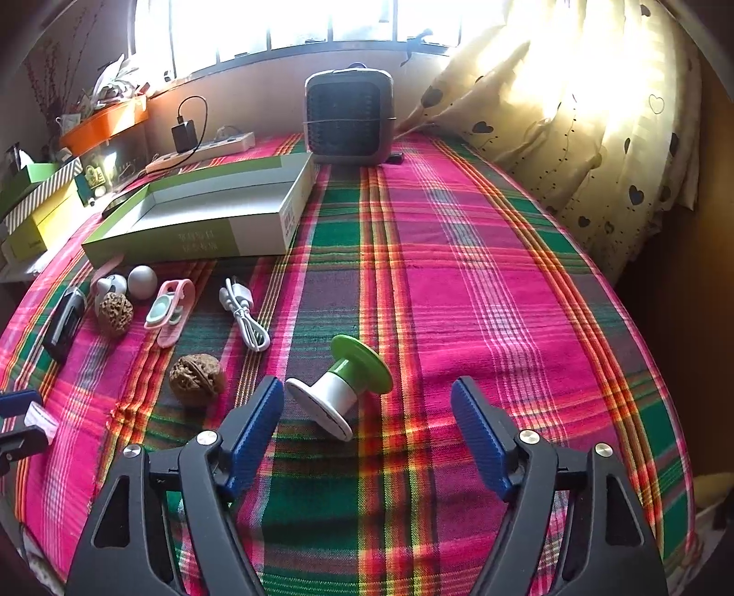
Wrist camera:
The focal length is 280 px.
**Question:** The point at (529, 314) or the point at (277, 441), farther from camera? Reply in plain English.
**Answer:** Between the point at (277, 441) and the point at (529, 314), the one that lies farther from the camera is the point at (529, 314).

**Question:** The point at (506, 386) or the point at (201, 384), farther from camera? Reply in plain English.
**Answer:** Between the point at (201, 384) and the point at (506, 386), the one that lies farther from the camera is the point at (506, 386).

**Question:** The point at (314, 78) or the point at (377, 419), farther from camera? Reply in plain English.
**Answer:** Between the point at (377, 419) and the point at (314, 78), the one that lies farther from the camera is the point at (314, 78).

**Question:** Check whether the distance from the camera to the point at (156, 294) exceeds 0.28 metres. (yes/no)
**Answer:** No.

**Question:** how far between the point at (277, 441) and the point at (506, 386)
Reply in plain English.
**Answer:** Measured point to point, the point at (277, 441) and the point at (506, 386) are 0.113 metres apart.

**Question:** In the actual world, the point at (377, 419) is how far from the point at (201, 384)? Reply in plain English.
**Answer:** The point at (201, 384) lies at a distance from the point at (377, 419) of about 0.080 metres.

